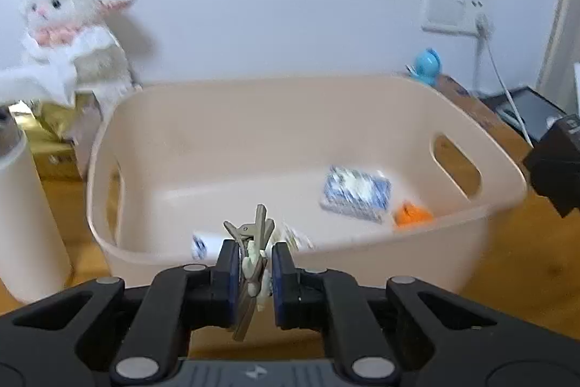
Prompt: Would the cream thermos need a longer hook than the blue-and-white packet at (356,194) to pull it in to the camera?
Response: no

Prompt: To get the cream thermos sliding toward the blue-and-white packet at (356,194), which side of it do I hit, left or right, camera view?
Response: left

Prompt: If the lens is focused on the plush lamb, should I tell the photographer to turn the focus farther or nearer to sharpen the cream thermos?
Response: nearer

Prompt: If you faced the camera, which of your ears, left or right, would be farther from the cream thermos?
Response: left

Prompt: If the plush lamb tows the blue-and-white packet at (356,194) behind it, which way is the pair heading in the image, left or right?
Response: left

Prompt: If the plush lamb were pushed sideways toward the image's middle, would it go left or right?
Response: right

